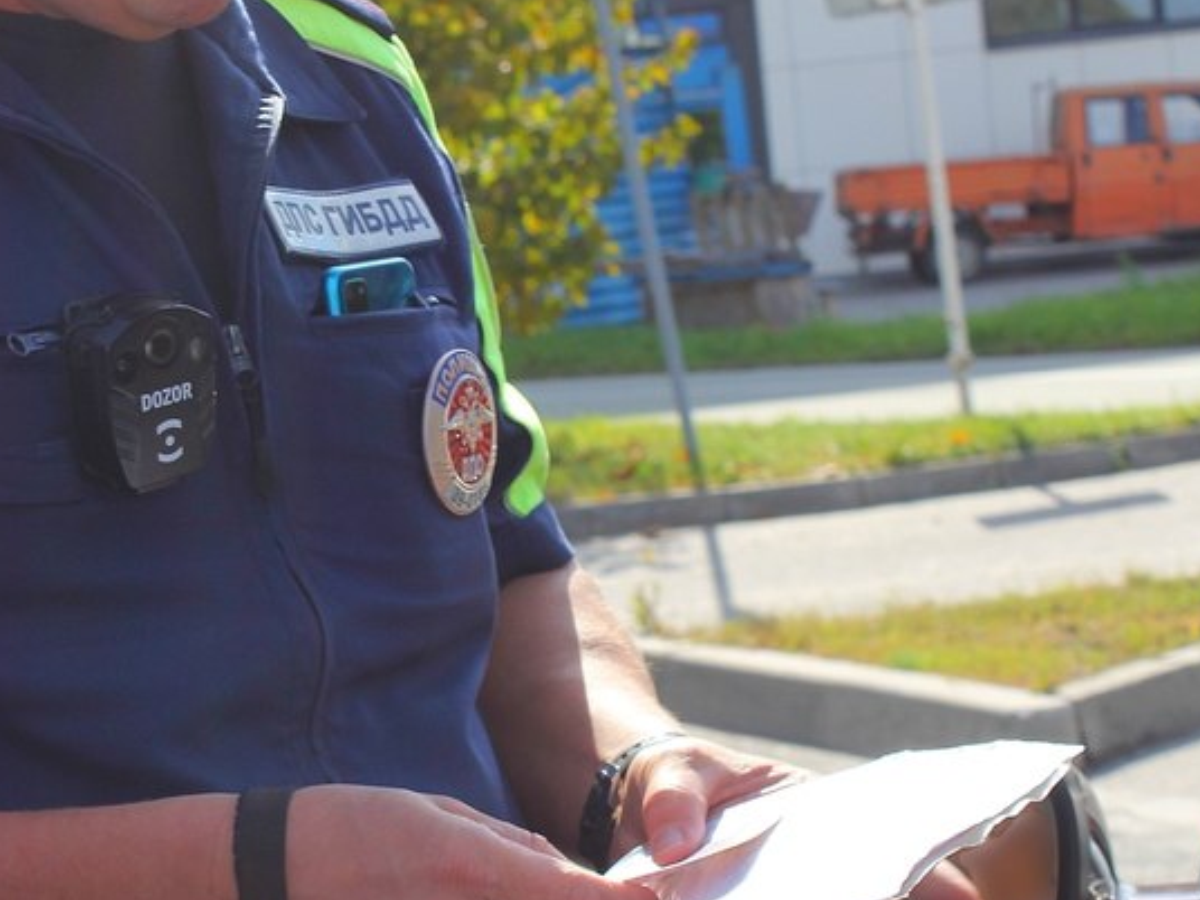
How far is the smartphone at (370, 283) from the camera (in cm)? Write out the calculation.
Edge pixels: (322, 294), (417, 279)
Real span across the line of sight: about 7.8 cm
Span in pixels = sqrt((417 - 322)^2 + (294 - 279)^2) = 96 px
Focal length: about 2540 px
Depth = focal length * real span / span in pixels = 2540 * 7.8 / 96 = 206.4 cm
